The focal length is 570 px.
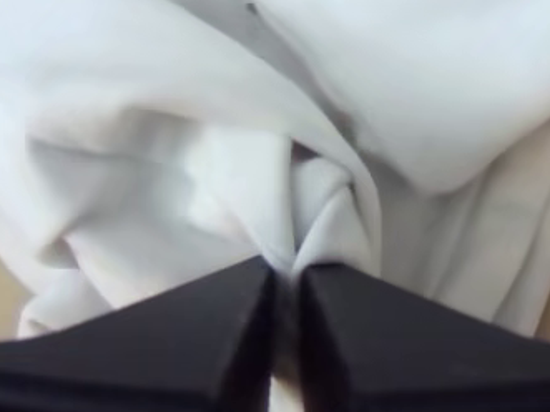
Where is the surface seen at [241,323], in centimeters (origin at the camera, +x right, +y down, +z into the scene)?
(-0.4, 1.4, 6.8)

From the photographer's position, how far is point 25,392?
0.130 feet

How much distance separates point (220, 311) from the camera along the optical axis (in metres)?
0.072

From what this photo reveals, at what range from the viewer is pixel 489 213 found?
0.156 m

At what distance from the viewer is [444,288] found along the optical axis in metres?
0.162

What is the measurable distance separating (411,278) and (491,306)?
2.6cm

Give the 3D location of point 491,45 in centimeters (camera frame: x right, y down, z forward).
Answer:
(5.3, -3.8, 12.8)

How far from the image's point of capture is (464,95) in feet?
0.442

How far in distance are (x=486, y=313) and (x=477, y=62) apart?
0.242ft

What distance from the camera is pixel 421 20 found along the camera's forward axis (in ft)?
0.443

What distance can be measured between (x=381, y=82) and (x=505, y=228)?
0.056m

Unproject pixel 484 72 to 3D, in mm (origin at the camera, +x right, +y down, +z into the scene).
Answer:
(51, -32, 130)

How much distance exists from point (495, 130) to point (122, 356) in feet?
0.366

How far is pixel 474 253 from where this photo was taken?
0.520 ft

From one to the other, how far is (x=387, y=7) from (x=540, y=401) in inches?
4.73

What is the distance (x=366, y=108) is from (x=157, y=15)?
61 mm

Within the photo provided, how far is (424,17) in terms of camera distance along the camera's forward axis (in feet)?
0.442

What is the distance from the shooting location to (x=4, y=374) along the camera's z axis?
0.041 metres
